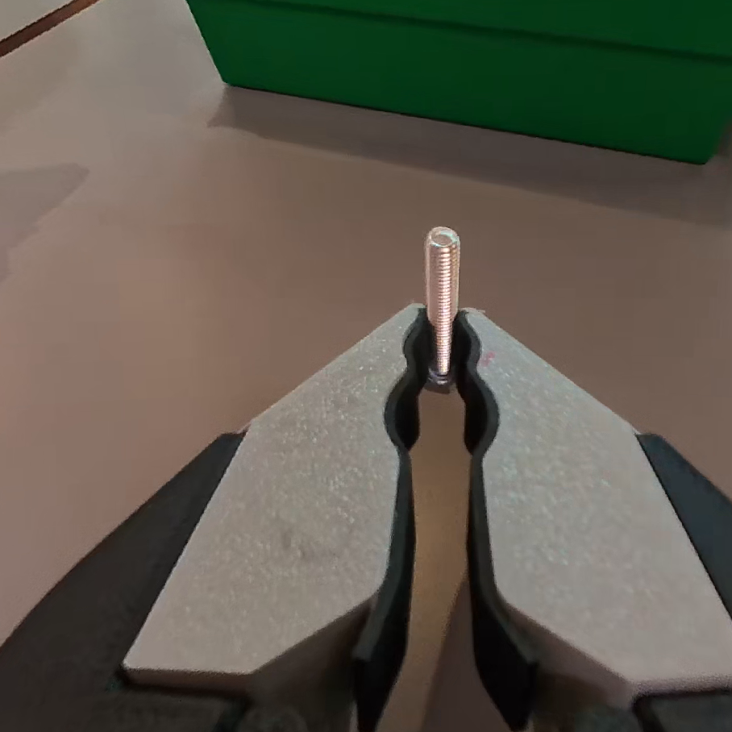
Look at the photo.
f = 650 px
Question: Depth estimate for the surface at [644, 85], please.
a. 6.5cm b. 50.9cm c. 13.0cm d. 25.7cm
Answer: d. 25.7cm

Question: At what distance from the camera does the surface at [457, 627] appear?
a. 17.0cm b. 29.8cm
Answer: a. 17.0cm

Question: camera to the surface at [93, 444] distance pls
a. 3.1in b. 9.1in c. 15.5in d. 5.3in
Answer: b. 9.1in

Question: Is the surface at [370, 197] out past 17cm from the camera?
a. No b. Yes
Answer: b. Yes

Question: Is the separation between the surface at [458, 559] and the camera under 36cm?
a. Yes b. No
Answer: a. Yes

